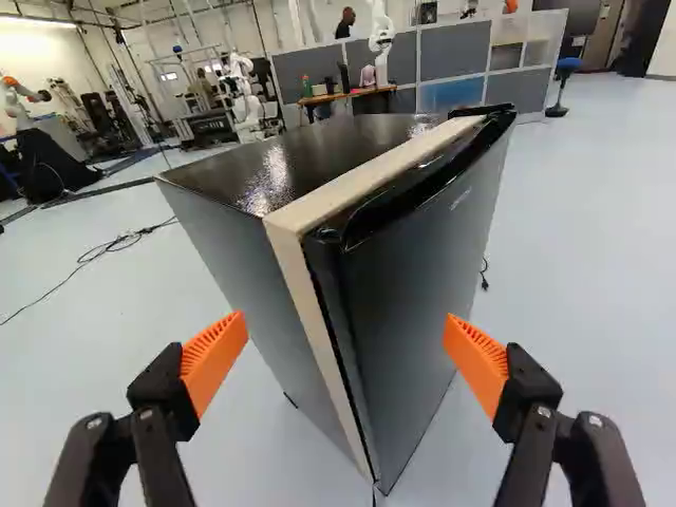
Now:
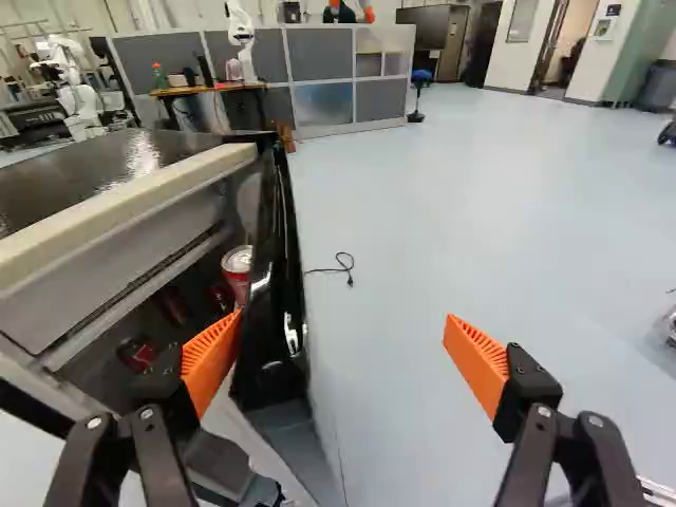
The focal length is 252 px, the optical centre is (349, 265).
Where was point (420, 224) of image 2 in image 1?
[573, 231]
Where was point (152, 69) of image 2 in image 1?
[302, 80]
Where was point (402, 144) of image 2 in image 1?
[540, 141]
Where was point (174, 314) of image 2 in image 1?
hidden
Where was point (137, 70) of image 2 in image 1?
[287, 83]
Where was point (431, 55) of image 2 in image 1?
[574, 43]
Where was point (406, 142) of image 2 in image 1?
[545, 139]
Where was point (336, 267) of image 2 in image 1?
hidden
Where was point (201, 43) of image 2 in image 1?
[342, 54]
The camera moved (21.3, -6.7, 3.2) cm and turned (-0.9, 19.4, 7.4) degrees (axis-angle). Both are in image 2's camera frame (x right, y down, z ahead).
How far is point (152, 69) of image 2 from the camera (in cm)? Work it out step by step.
In image 1: (302, 80)
Lens distortion: too large to triangulate
Estimated depth ~ 234.1 cm
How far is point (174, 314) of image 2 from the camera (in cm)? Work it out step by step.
In image 1: hidden, so can't triangulate
Estimated depth ~ 60.0 cm
